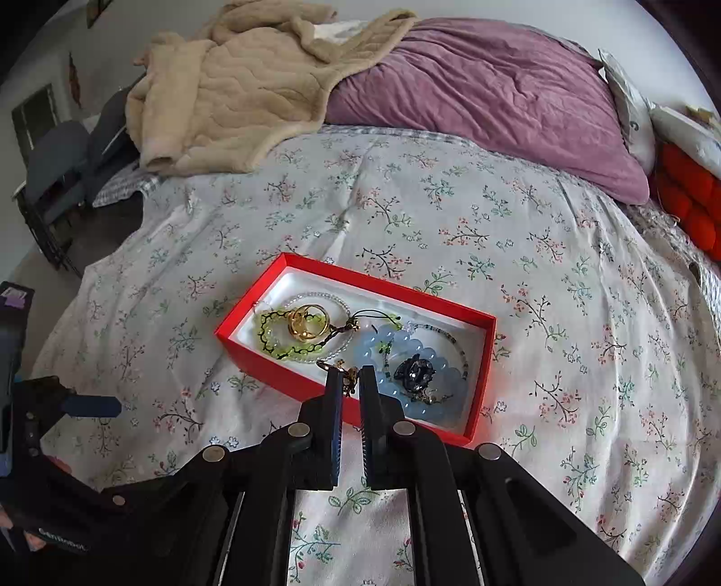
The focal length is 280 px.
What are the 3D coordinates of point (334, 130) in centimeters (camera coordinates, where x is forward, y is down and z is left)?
(50.0, -36.8, 3.9)

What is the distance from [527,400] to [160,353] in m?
0.34

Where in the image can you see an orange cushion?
(690,203)

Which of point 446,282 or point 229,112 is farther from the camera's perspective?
point 229,112

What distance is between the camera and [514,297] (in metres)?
0.24

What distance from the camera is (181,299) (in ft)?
0.89

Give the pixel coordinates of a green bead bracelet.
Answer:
(275,338)

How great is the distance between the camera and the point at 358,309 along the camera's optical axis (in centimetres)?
21.3

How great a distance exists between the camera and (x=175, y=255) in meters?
0.35

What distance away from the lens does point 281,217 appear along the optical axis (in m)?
0.35

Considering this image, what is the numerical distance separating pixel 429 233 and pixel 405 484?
29.1 centimetres

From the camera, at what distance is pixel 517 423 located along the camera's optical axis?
17.1 cm

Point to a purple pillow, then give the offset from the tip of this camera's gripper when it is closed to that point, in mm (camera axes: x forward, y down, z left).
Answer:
(487,99), offset (278, -462, -279)

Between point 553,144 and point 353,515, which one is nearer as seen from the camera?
point 353,515

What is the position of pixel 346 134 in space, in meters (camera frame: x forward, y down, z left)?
(0.453, -0.321, 0.011)

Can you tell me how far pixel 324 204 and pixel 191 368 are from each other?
0.871 ft

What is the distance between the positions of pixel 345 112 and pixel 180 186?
401mm

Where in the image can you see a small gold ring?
(348,377)

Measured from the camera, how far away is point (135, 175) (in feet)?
2.07

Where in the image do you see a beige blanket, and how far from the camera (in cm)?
(235,90), 50.0 cm

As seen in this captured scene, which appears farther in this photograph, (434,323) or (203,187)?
(203,187)

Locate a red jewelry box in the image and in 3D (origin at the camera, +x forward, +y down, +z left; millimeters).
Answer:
[289, 379], at (172, 48, 41)

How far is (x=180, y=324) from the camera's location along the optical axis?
0.819ft
